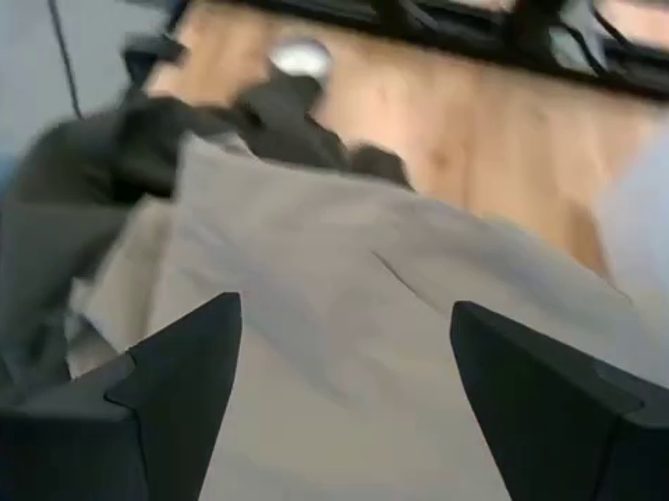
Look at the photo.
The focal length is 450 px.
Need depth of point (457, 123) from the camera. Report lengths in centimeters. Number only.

44.5

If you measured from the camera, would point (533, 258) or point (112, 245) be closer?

point (112, 245)

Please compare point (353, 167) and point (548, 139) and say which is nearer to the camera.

point (353, 167)

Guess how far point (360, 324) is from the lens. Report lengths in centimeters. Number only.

28.9

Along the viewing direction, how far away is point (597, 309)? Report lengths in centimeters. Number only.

31.2

